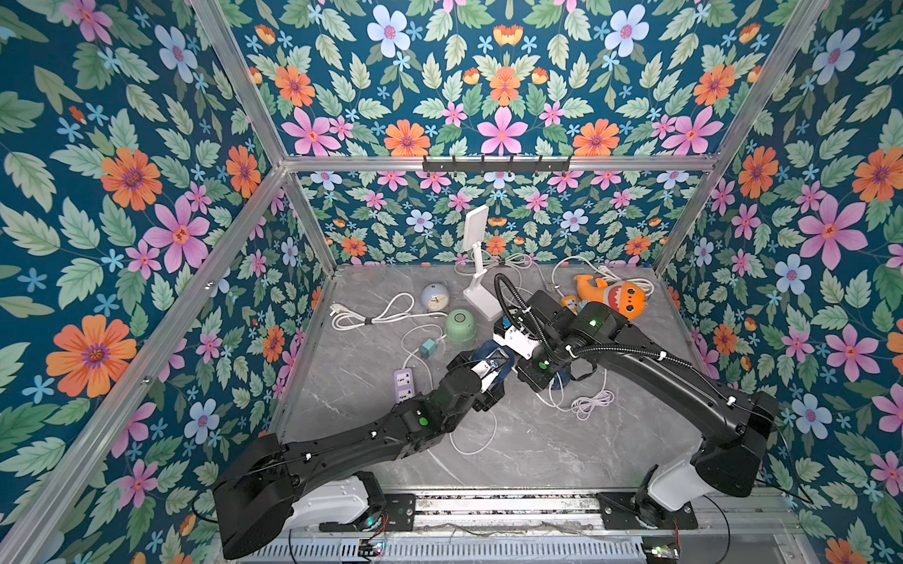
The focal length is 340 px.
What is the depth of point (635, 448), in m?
0.84
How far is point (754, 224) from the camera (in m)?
0.85
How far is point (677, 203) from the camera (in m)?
1.07
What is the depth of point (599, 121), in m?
0.88
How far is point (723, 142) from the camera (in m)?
0.91
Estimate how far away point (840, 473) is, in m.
0.66
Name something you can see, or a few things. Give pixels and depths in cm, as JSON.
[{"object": "white purple strip cord", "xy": [400, 305], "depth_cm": 111.5}, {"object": "white power strip cord", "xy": [605, 272], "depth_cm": 118.3}]
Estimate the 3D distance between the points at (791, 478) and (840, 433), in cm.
17.7
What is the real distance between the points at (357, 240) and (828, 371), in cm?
126.1
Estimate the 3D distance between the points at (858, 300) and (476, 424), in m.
0.80
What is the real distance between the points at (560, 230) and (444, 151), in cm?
46.2
